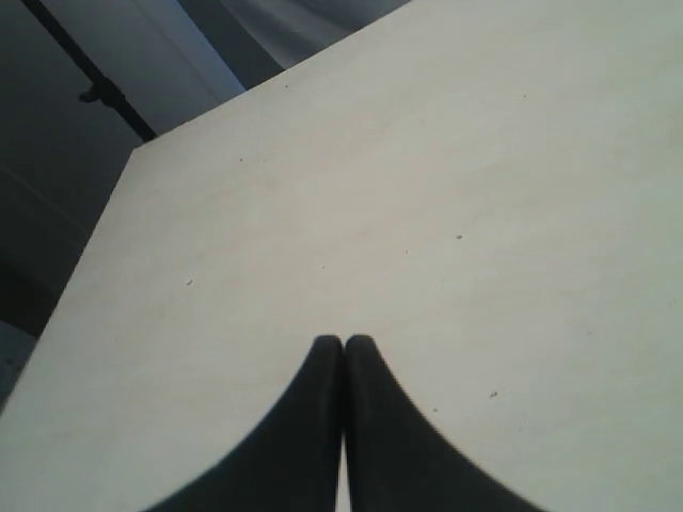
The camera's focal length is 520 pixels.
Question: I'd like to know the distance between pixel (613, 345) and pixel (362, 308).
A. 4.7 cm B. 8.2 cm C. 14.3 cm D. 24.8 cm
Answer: C

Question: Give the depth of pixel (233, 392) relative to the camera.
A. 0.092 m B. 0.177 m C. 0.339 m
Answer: C

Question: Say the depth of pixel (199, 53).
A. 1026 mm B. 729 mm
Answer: A

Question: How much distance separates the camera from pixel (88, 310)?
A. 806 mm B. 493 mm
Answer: B

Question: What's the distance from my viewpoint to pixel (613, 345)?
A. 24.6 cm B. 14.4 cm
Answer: A

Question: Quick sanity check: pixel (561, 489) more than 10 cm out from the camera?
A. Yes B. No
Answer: A

